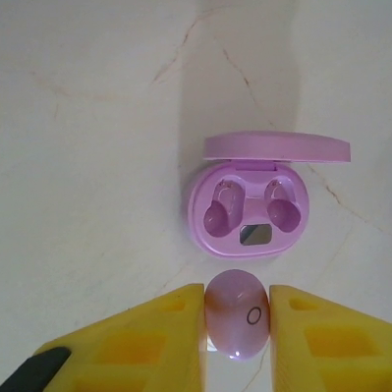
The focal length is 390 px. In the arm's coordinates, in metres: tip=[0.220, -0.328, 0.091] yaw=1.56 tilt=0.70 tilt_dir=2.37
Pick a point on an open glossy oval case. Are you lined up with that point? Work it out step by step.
Open glossy oval case: pixel (249, 211)
Spot straight below the gripper: (238, 305)
Offset right in the image: about 0.038 m
Offset up in the image: about 0.016 m
Image right, in the arm's axes = (cos(yaw), sin(yaw)) = (cos(1.56), sin(1.56)) = (0.011, 1.000)
Image up, in the arm's axes = (-sin(yaw), cos(yaw)) = (-1.000, 0.011)
Move = offset right * image right + offset up * image up = 0.038 * (0.011, 1.000) + 0.016 * (-1.000, 0.011) = (-0.016, 0.038) m
Target = tip + move = (0.220, -0.328) + (-0.016, 0.038) = (0.204, -0.290) m
Distance to move = sqrt((-0.016)^2 + 0.038^2) = 0.041 m
Lined up (within 0.02 m)? 0.041 >= 0.02, so no
